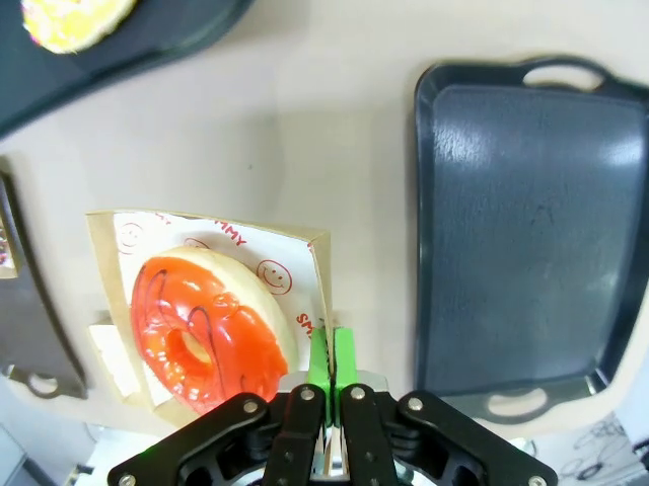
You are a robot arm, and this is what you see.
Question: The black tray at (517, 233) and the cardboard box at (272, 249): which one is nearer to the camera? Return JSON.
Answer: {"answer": "cardboard box"}

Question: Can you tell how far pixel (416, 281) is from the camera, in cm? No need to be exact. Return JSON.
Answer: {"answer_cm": 36}

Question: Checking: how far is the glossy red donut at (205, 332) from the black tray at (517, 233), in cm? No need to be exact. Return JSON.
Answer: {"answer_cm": 30}

